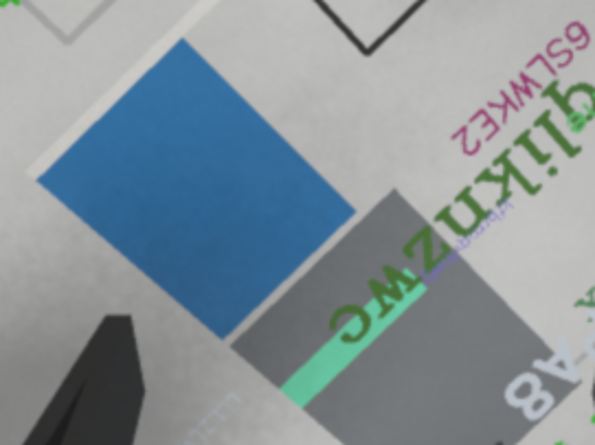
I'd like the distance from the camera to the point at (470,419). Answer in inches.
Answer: 7.3 inches
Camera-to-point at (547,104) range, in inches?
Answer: 6.6 inches
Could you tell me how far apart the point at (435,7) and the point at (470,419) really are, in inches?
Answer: 3.2 inches
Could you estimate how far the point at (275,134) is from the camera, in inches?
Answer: 6.4 inches
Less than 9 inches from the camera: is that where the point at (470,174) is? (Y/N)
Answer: Y
